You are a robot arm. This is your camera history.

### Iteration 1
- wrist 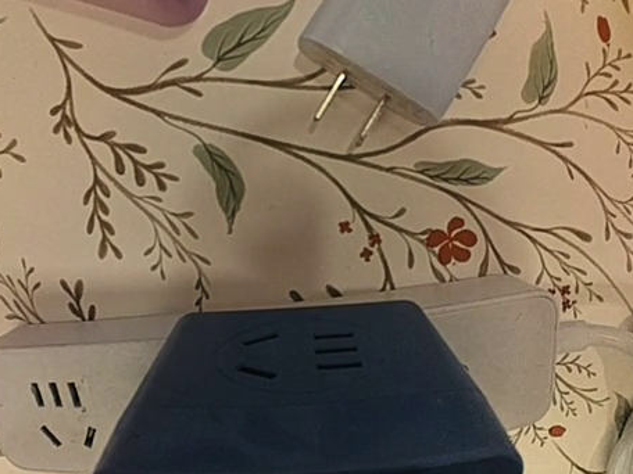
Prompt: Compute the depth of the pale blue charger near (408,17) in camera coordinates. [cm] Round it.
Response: ~11cm

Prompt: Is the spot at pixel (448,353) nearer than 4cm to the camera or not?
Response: No


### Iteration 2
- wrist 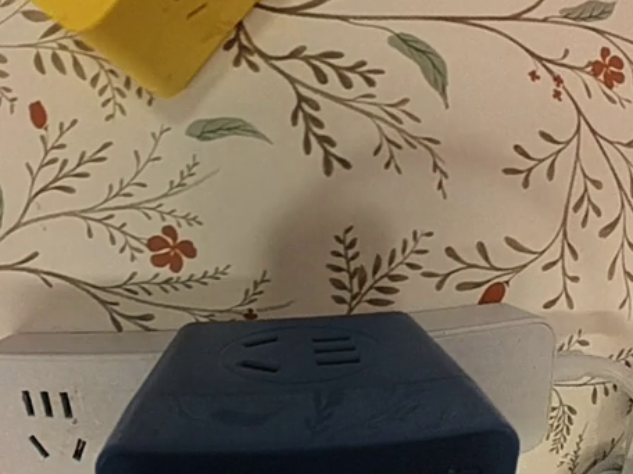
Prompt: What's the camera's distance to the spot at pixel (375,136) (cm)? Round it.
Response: ~14cm

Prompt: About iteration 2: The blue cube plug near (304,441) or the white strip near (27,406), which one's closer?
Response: The blue cube plug


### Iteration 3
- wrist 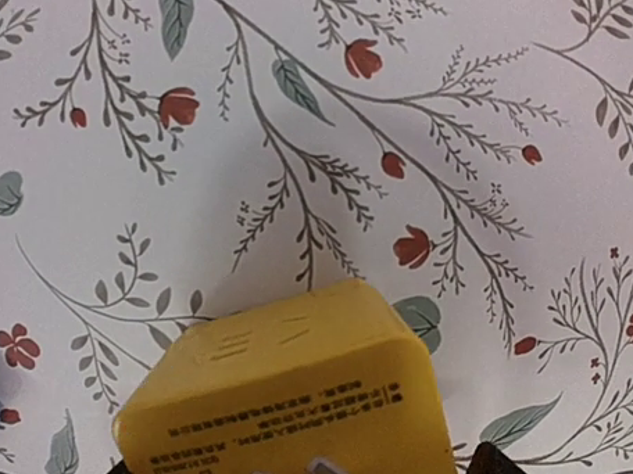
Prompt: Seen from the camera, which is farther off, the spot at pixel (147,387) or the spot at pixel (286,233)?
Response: The spot at pixel (286,233)

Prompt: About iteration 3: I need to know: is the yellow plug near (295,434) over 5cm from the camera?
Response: Yes

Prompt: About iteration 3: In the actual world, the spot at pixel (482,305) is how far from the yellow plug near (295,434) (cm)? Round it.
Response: ~8cm

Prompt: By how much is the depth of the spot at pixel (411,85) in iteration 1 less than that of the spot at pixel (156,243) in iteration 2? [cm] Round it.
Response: 3cm

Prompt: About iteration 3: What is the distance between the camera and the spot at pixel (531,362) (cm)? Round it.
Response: ~14cm

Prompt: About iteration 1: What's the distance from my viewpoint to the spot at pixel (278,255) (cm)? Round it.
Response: ~14cm

